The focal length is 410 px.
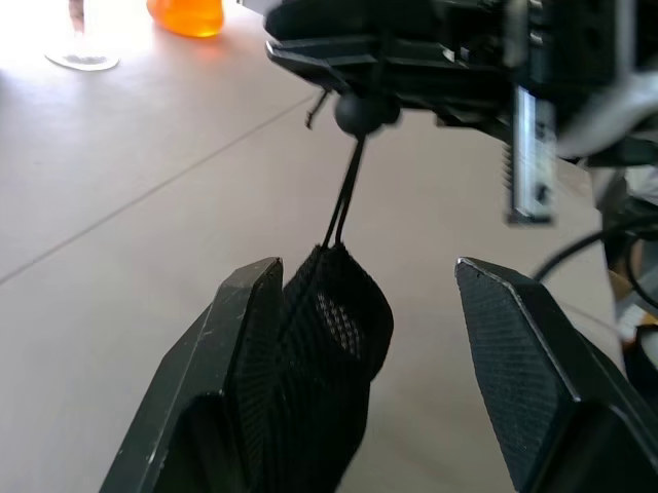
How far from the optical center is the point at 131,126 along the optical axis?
350 mm

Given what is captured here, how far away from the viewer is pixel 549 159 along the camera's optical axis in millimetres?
123

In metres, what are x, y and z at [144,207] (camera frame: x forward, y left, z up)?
(0.286, 0.132, 0.029)

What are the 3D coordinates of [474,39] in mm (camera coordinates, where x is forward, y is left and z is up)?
(128, -46, 67)

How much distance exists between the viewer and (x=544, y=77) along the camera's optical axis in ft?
0.394

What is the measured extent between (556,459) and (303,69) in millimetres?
125

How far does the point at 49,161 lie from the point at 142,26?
311 millimetres

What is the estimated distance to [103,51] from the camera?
42.4cm

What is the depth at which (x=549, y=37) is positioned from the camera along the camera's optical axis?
0.391ft

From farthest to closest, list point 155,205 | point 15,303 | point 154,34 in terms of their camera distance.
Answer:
point 154,34 → point 155,205 → point 15,303

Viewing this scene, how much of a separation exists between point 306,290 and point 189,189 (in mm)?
205

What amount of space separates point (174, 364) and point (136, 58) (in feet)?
1.580

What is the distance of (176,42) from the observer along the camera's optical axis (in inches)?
19.86

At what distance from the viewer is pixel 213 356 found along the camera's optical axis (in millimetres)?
64

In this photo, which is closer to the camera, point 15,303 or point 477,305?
point 477,305

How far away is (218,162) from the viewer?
0.348 meters

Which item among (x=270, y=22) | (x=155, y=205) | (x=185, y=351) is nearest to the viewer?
(x=185, y=351)

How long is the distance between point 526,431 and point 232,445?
4.8cm

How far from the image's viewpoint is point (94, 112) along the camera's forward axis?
34.9 cm

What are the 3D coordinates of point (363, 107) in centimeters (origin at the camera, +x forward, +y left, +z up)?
(14.3, -1.2, 5.0)

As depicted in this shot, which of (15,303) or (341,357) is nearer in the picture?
(341,357)

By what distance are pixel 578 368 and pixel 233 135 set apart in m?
0.372

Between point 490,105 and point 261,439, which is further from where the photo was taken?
point 490,105
